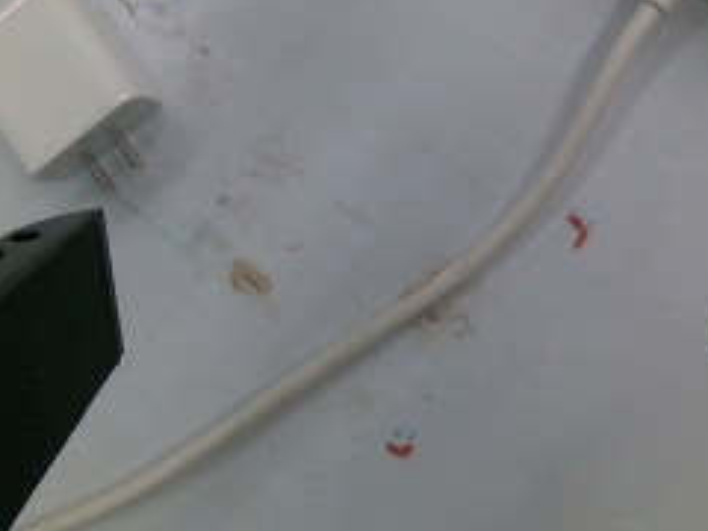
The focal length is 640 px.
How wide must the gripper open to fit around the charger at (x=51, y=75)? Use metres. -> approx. 0.048 m
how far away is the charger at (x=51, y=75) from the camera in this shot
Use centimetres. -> approx. 20.4 cm
